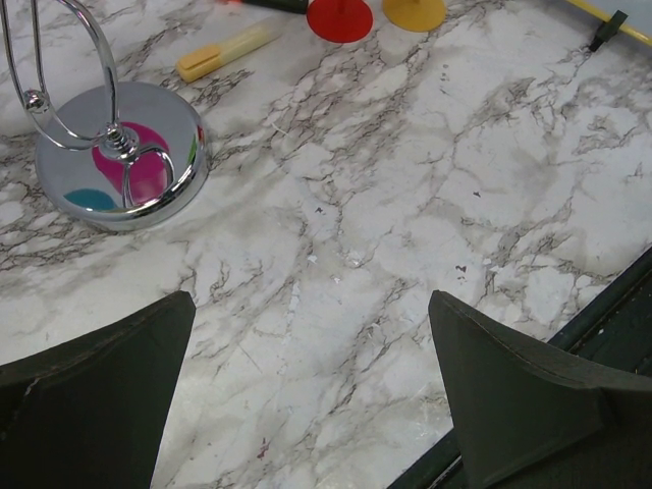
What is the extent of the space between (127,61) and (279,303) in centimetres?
29.5

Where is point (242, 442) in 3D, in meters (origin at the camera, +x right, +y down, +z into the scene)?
(-0.064, 0.143, 0.294)

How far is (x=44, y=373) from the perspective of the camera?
74 mm

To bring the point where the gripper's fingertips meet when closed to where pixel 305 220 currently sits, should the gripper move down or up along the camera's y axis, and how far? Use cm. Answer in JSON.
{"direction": "up", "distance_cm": 4.5}

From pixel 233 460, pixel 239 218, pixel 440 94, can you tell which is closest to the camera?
pixel 233 460

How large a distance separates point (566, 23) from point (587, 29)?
2.5 cm

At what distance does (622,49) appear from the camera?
46.7 centimetres

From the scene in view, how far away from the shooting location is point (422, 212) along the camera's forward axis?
37.2 cm

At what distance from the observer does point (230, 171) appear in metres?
0.37

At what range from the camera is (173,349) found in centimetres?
13.0

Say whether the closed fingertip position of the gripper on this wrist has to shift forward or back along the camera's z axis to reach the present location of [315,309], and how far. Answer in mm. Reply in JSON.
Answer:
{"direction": "forward", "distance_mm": 184}

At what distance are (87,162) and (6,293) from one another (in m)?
0.12

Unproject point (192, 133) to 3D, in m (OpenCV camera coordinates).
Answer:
(-0.124, -0.104, 0.359)

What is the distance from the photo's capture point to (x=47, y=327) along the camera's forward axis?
31.0 centimetres

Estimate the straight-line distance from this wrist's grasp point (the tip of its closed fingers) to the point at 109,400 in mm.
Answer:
74

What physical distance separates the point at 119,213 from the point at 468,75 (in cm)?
37.7

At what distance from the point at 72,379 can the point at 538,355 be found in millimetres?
97

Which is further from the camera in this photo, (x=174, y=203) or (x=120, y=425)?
(x=174, y=203)

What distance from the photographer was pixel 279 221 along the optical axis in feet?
1.17

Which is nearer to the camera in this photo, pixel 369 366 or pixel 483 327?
pixel 483 327

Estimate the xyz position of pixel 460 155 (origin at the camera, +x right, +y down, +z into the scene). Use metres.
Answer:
(0.131, -0.094, 0.397)

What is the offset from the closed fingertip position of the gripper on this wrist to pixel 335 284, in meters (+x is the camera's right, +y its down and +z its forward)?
(0.012, 0.011, 0.192)

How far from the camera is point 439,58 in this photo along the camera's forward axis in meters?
0.44

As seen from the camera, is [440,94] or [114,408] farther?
[440,94]

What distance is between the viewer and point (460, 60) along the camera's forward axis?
0.44m

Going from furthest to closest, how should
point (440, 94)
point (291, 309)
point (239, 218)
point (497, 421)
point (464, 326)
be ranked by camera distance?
point (440, 94) > point (239, 218) > point (291, 309) > point (464, 326) > point (497, 421)

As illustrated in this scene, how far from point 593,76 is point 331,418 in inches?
18.27
